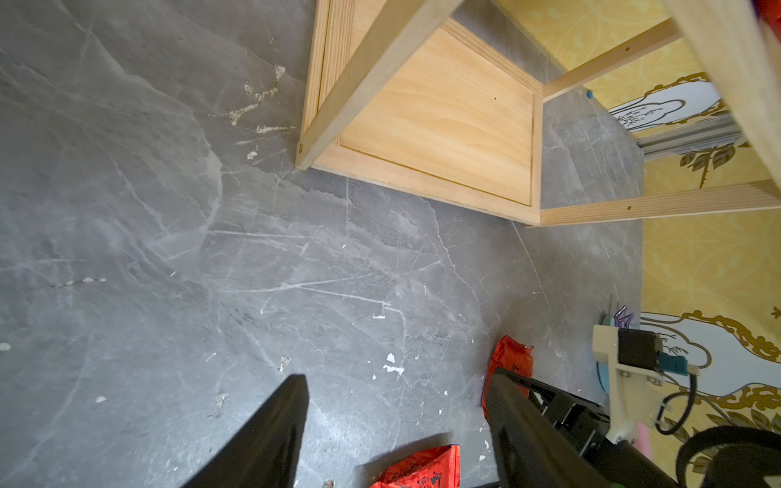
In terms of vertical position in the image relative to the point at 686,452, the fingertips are further up.
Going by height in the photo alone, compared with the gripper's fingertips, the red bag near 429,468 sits lower.
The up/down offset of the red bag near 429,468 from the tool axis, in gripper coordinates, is 204 millimetres down.
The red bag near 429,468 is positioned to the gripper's right.
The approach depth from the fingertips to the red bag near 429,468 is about 71 millimetres.
